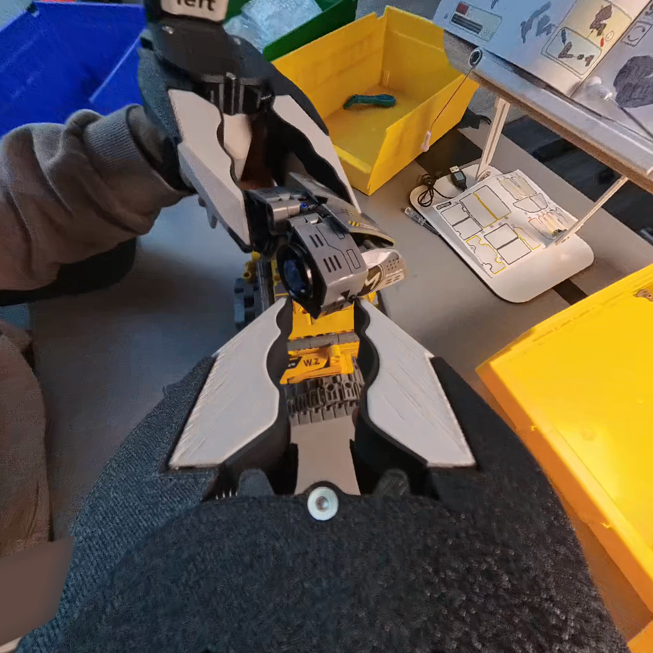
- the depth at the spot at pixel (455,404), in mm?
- Estimated at 76 mm.
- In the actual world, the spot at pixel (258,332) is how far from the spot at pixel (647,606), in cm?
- I'd say 34.6 cm.
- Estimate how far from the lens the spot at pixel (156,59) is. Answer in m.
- About 0.158 m.
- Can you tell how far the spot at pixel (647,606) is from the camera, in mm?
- 202 mm from the camera.
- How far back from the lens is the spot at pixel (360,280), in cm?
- The spot at pixel (360,280) sits about 13.4 cm away.
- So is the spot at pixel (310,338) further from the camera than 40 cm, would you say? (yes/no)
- no
